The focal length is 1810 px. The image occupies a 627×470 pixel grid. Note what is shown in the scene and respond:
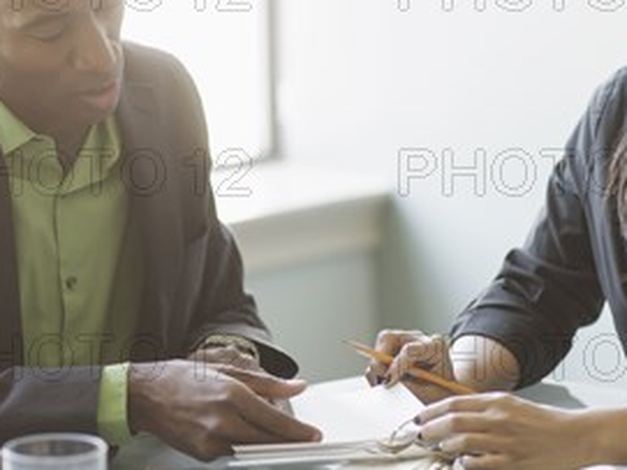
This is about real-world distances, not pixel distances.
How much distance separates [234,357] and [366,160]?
1.58 m

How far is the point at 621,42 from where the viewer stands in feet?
10.3

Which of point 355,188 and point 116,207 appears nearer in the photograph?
point 116,207

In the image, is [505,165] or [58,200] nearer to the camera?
[58,200]

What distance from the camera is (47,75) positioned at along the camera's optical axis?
2.07 meters

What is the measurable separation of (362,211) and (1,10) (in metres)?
1.60

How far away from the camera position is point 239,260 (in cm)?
233

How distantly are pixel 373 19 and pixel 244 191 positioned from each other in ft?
1.39

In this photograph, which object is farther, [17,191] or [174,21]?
[174,21]

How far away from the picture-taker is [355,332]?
143 inches

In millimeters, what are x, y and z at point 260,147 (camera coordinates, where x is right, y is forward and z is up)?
(-111, 3774, 183)

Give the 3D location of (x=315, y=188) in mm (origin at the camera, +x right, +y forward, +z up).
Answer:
(4, 3548, 90)

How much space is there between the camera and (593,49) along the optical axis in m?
3.19

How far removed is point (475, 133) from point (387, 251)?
0.35 m

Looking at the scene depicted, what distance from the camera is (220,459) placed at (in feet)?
6.14

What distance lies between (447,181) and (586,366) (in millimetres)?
474

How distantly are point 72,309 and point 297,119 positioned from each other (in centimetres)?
164

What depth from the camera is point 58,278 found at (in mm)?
2150

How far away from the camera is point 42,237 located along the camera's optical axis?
2.14m

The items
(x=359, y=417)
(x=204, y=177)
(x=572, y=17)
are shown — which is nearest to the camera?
(x=359, y=417)

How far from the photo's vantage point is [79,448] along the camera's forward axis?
1.44m

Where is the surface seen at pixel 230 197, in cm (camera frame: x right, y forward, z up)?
(-16, 343, 7)

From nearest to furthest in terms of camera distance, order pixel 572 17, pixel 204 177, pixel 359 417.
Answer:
pixel 359 417
pixel 204 177
pixel 572 17
